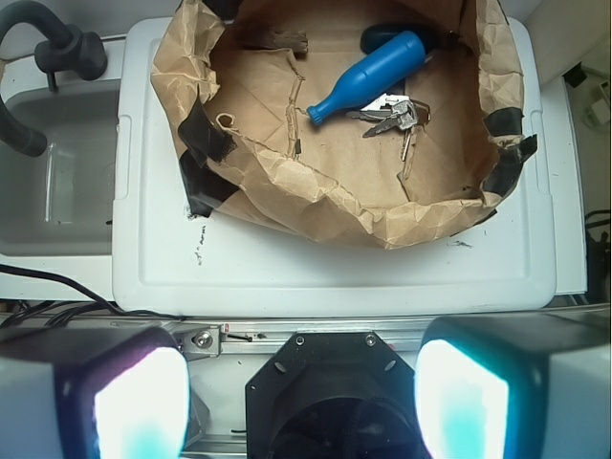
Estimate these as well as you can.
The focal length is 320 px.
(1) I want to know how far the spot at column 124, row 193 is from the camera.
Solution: 0.298 m.
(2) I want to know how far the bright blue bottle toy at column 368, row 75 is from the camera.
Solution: 0.263 m.
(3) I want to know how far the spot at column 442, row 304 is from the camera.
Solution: 0.283 m.
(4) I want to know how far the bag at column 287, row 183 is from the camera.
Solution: 0.188 m.
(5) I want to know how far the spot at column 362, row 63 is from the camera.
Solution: 0.265 m.
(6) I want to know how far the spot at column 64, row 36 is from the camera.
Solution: 0.262 m.
